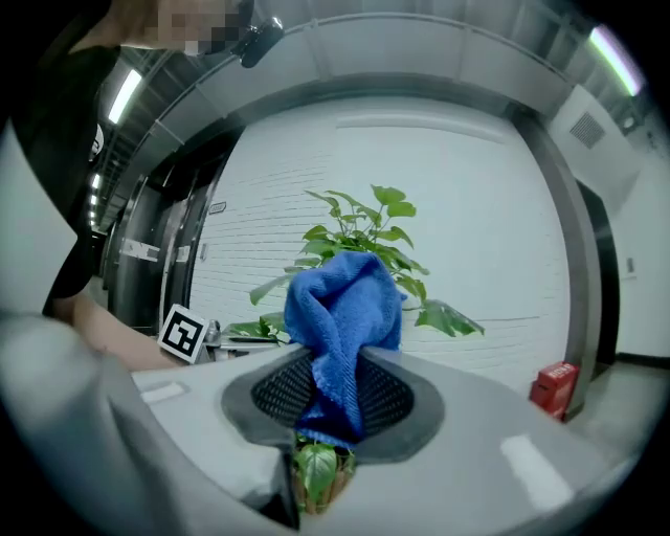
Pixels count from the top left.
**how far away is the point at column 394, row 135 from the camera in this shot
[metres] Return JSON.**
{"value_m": 1.077}

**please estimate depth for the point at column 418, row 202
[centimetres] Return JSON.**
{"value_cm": 94.8}

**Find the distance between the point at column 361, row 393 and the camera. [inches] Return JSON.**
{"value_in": 3.2}

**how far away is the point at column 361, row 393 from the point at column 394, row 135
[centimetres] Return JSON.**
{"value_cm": 164.1}

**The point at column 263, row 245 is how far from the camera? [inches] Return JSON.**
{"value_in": 44.0}

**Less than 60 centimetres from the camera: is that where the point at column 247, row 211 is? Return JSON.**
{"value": false}

